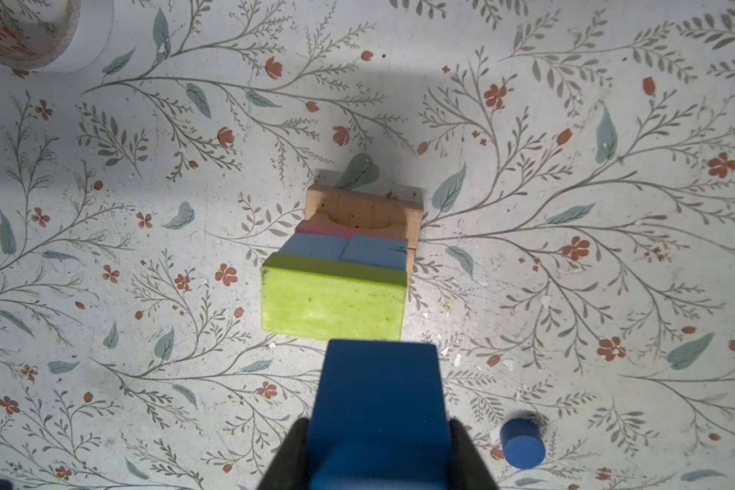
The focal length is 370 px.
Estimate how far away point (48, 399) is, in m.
0.328
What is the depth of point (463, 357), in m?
0.273
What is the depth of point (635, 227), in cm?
23.5
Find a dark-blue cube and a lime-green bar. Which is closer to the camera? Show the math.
Dark-blue cube: at (378, 435), depth ≈ 7.7 cm
Lime-green bar: at (327, 299), depth ≈ 15.3 cm
Compare the depths: 7.7 < 15.3
Closer: dark-blue cube
